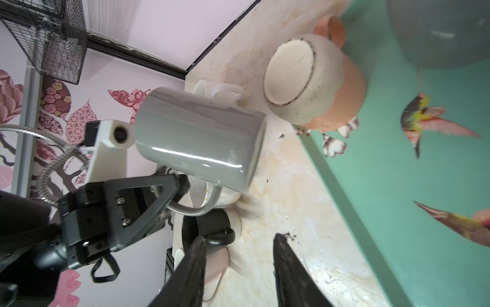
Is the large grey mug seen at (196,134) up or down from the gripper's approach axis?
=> up
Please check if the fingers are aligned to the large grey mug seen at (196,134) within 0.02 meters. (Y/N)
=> N
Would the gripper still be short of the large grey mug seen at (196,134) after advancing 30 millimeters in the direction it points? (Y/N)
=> Y
